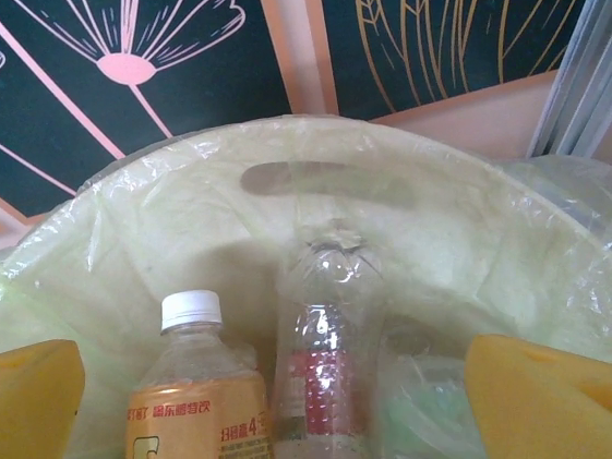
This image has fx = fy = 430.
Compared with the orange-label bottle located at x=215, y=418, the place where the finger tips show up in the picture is higher.
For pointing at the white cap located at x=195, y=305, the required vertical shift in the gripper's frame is down.
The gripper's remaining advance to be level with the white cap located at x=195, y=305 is 105mm.
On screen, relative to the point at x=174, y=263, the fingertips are lower.
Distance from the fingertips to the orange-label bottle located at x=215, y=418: 103mm.
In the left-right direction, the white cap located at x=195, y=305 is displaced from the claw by 37mm left.
